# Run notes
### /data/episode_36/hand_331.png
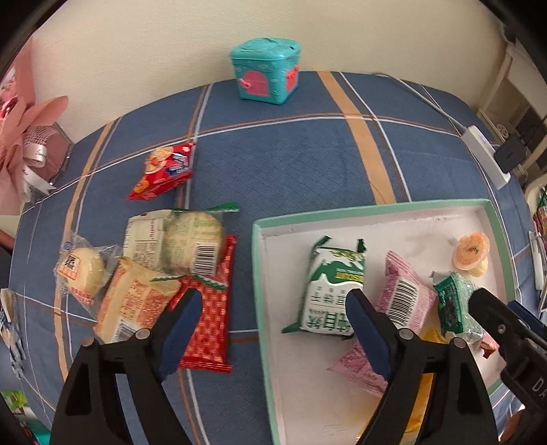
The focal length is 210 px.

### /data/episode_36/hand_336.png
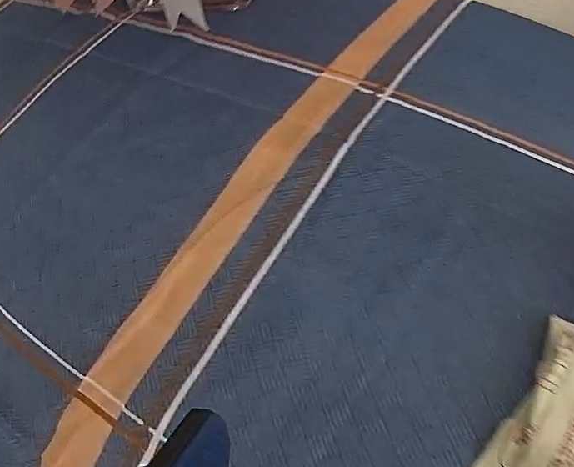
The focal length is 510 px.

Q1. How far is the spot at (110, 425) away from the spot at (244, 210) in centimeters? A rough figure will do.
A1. 12 centimeters

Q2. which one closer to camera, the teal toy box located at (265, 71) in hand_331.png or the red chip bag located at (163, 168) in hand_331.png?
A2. The red chip bag

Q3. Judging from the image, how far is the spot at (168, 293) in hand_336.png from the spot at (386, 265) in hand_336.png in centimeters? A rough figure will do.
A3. 10 centimeters

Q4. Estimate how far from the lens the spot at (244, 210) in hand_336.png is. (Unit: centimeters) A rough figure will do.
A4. 26 centimeters

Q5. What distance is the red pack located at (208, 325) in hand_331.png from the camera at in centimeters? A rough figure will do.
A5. 15 centimeters

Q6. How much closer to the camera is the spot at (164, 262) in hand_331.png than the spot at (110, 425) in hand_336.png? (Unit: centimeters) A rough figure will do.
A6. 5 centimeters

